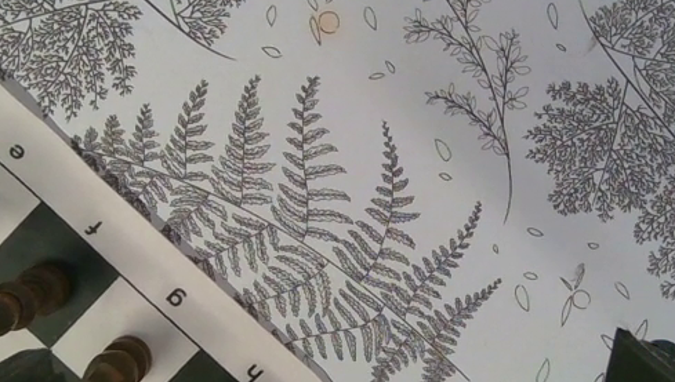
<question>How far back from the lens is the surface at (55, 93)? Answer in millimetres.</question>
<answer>200</answer>
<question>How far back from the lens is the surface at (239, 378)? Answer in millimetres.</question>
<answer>209</answer>
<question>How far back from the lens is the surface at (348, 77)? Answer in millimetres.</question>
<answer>201</answer>
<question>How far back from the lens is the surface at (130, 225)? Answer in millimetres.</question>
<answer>203</answer>
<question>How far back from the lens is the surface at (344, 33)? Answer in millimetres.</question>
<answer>200</answer>
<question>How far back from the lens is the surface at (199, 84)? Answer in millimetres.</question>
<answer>201</answer>
